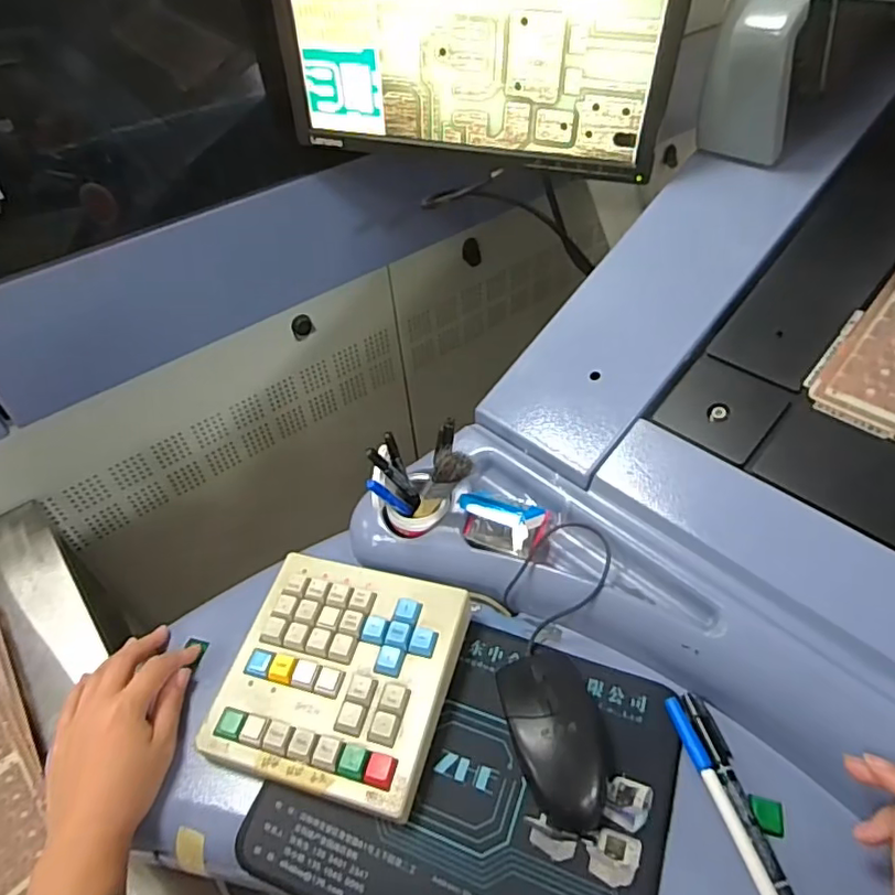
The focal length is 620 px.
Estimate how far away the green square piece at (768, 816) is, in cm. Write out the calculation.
Endpoints: (767, 798), (768, 835)
Actual size: about 2.3 cm
Size in pixels = sqrt((768 - 767)^2 + (835 - 798)^2) = 37 px
Distance from the camera = focal length * actual size / size in pixels = 620 * 2.3 / 37 = 38.5 cm
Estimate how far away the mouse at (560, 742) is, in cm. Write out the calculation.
Endpoints: (531, 654), (591, 831)
Actual size: about 12.6 cm
Size in pixels = sqrt((591 - 531)^2 + (831 - 654)^2) = 187 px
Distance from the camera = focal length * actual size / size in pixels = 620 * 12.6 / 187 = 41.8 cm
